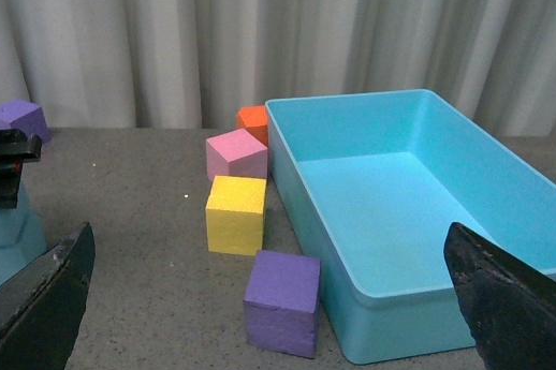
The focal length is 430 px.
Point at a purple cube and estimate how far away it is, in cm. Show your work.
Location: (281, 296)
Endpoints: (276, 351), (288, 254)
Size in the image = √((288 - 276)² + (351 - 254)²) = 98 px
Actual size ≈ 8.2 cm
Distance = focal length × actual size / size in the image = 430 × 8.2 / 98 = 36.0 cm
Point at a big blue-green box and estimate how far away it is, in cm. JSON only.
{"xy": [377, 171], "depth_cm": 60.0}
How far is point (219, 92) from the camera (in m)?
0.733
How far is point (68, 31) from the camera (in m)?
0.632
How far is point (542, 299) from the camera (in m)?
0.073
